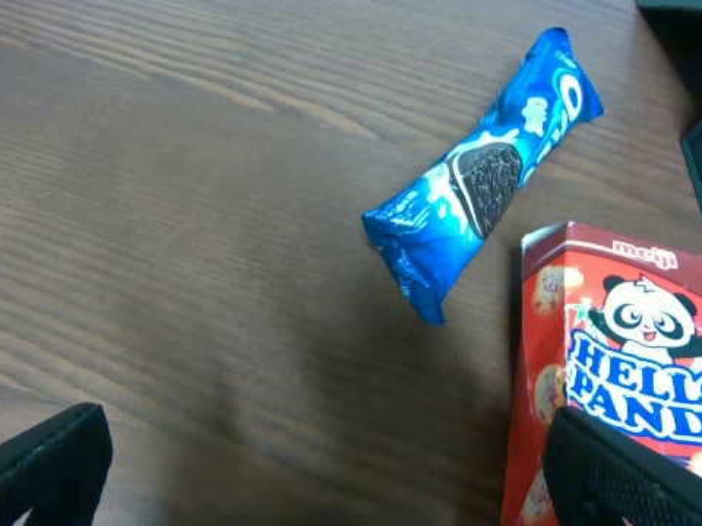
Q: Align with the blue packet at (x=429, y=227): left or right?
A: Right
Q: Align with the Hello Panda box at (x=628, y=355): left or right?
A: Right
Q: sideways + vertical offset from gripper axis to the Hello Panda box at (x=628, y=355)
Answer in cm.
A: 10.2 cm right, then 2.5 cm down
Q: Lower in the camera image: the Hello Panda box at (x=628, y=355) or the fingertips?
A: The fingertips
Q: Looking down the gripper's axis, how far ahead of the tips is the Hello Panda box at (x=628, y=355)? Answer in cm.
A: About 5.7 cm
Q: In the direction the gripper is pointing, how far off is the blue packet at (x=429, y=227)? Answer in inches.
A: About 4.0 in
